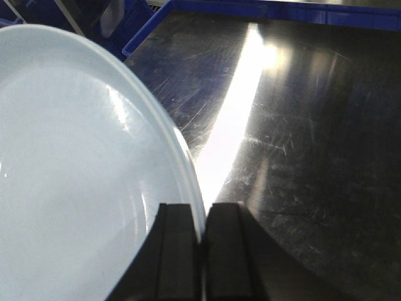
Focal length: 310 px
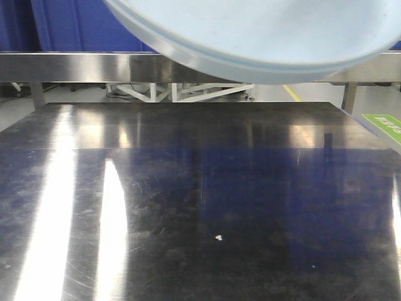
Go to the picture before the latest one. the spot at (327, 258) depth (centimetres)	32.9
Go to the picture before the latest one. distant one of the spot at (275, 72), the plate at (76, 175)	spot at (275, 72)
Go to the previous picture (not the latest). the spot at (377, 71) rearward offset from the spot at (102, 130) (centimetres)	31.2
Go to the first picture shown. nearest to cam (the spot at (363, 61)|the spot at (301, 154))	spot at (301, 154)
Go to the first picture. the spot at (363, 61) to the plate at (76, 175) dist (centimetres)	48.1
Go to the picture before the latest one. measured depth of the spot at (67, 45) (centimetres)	14.4
